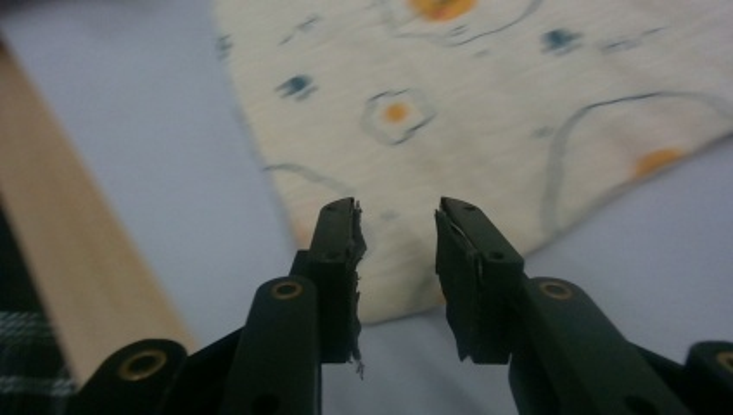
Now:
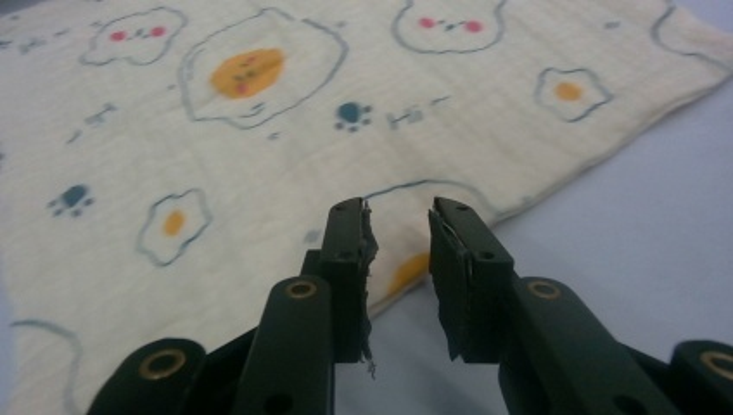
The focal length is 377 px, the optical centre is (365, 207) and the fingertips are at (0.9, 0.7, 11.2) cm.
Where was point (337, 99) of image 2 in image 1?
[544, 26]
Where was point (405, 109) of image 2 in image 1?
[617, 37]
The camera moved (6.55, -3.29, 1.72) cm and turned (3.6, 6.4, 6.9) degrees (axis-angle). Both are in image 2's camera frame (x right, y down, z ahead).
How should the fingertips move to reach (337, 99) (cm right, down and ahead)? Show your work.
In image 1: (544, 26)
Lens distortion: small
Corrected for the turn = (544, 26) rotated by (-3.6, -6.4, -6.9) degrees = (471, 45)
Disparity in x = 471 − 337 = 134 px
Pixels from centre = 471 − 365 = 106 px
Depth = (focal length × move right − pixels from centre × move ahead) ÷ disparity = (377 × 6.55 − 106 × 1.72) ÷ 134 = (2469.35 − 182.32) ÷ 134 = 2287.03 ÷ 134 = 17.1 cm
Right of the camera = (x − centre x) × depth ÷ focal length = (337 − 365) × 17.1 ÷ 377 = -1.3 cm
Down from the camera = (y − centre y) × depth ÷ focal length = (99 − 207) × 17.1 ÷ 377 = -4.9 cm
From the fingertips = (right, down, depth) − fingertips = (-1.3, -4.9, 17.1) − (0.9, 0.7, 11.2) = (-2.2, -5.6, 5.9) cm
Would the fingertips close on that exact spot? no
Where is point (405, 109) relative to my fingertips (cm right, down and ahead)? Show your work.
In image 1: (617, 37)
Lens distortion: small
Corrected for the turn = (617, 37) rotated by (-3.6, -6.4, -6.9) degrees = (536, 50)
Disparity in x = 536 − 405 = 131 px
Pixels from centre = 536 − 365 = 171 px
Depth = (focal length × move right − pixels from centre × move ahead) ÷ disparity = (377 × 6.55 − 171 × 1.72) ÷ 131 = (2469.35 − 294.12) ÷ 131 = 2175.23 ÷ 131 = 16.6 cm
Right of the camera = (x − centre x) × depth ÷ focal length = (405 − 365) × 16.6 ÷ 377 = 1.8 cm
Down from the camera = (y − centre y) × depth ÷ focal length = (109 − 207) × 16.6 ÷ 377 = -4.3 cm
From the fingertips = (right, down, depth) − fingertips = (1.8, -4.3, 16.6) − (0.9, 0.7, 11.2) = (0.9, -5.0, 5.4) cm
Would the fingertips close on that exact spot? no
